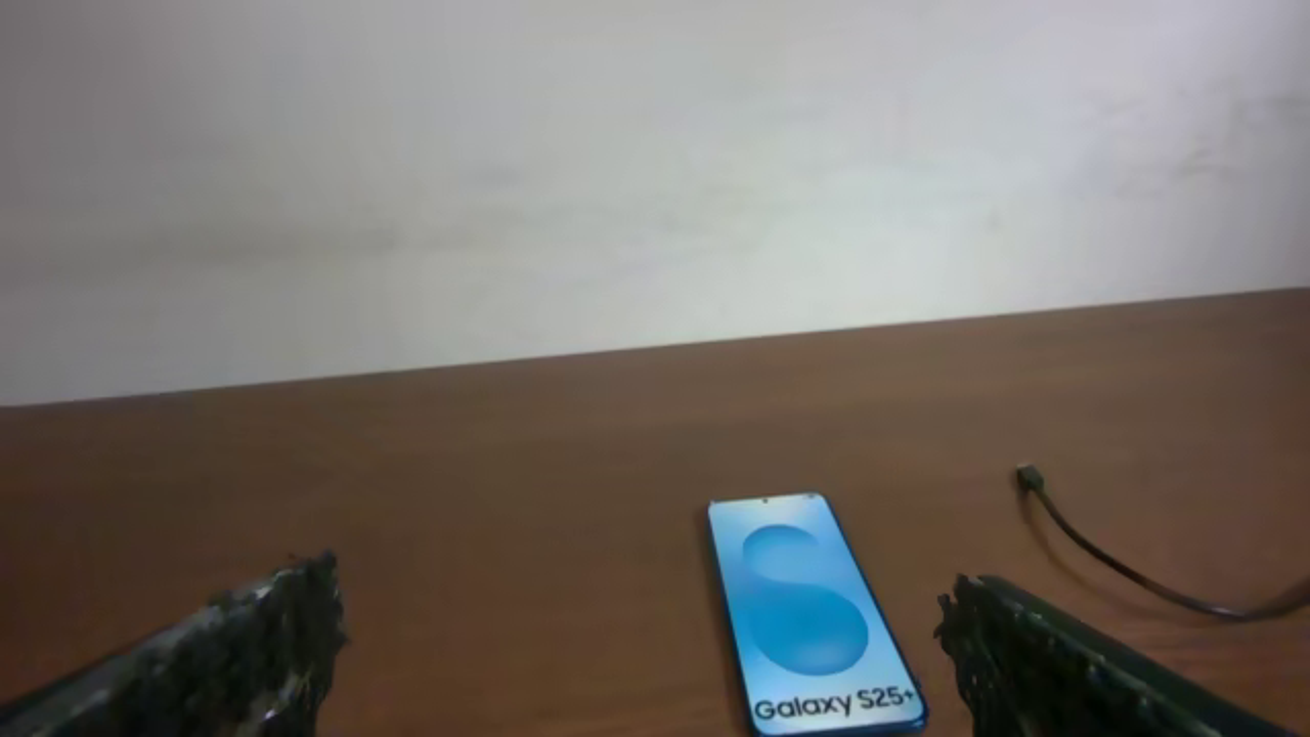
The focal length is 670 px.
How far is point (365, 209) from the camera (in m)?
0.574
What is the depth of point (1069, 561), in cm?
36.2
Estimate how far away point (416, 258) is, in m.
0.596
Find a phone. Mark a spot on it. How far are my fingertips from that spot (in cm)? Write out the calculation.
Where the fingertips would meet: pixel (650, 606), depth ≈ 9.5 cm
Phone: pixel (830, 684), depth ≈ 29.5 cm
Ahead = object depth − fingertip depth = 29.5 − 9.5 = 20.0 cm
Right of the fingertips ≈ 7.8 cm
Down from the fingertips ≈ 10.6 cm
Total distance = √(ahead² + right² + down²) = √(20.0² + 7.8² + 10.6²) = 23.9 cm
